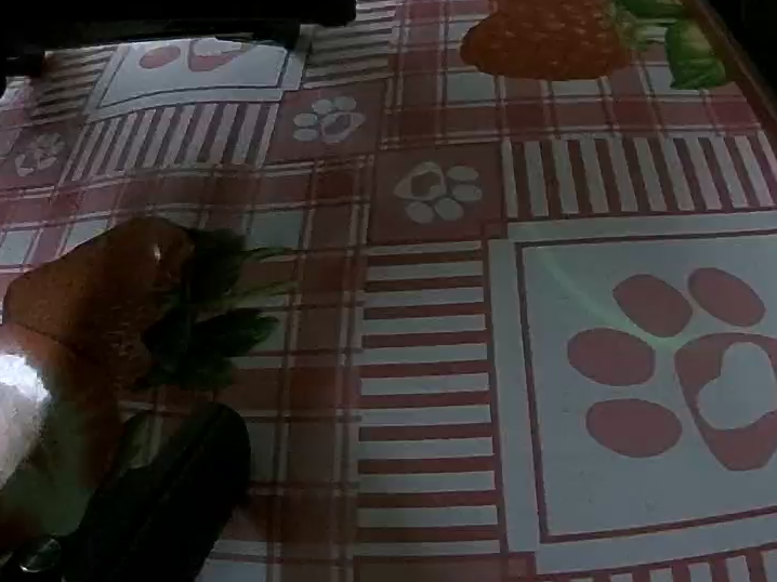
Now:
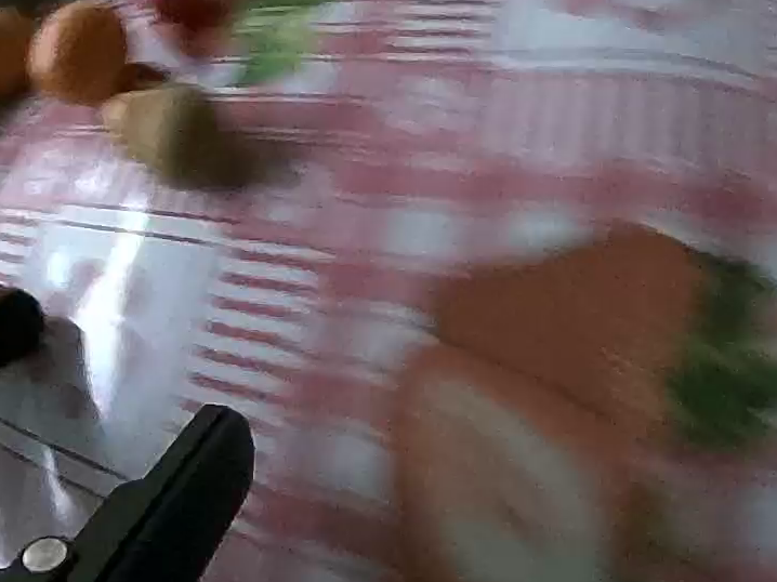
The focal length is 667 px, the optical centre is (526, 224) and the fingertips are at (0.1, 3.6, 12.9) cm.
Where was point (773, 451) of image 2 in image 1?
[230, 384]
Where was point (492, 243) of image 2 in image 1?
[54, 247]
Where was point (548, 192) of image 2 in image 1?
[96, 203]
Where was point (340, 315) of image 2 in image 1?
out of view
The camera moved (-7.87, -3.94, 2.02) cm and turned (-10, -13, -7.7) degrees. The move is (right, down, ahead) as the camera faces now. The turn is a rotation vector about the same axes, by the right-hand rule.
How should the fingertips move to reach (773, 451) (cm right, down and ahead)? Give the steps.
In image 1: (230, 384)
Lens distortion: too large to triangulate
Depth ~ 11.4 cm
Right of the camera ~ 4.6 cm
Down from the camera ~ 4.3 cm
Offset = (right, down, depth) - fingertips = (4.6, 4.3, 11.4) - (0.1, 3.6, 12.9) = (4.5, 0.7, -1.5) cm
Between the fingers? maybe
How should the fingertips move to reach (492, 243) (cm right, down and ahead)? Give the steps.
In image 1: (54, 247)
Lens distortion: too large to triangulate
Depth ~ 14.3 cm
Right of the camera = (x - centre x) * depth / focal length = (492 - 526) * 14.3 / 667 = -0.7 cm
Down from the camera = (y - centre y) * depth / focal length = (243 - 224) * 14.3 / 667 = 0.4 cm
Offset = (right, down, depth) - fingertips = (-0.7, 0.4, 14.3) - (0.1, 3.6, 12.9) = (-0.8, -3.2, 1.4) cm
Between the fingers? no
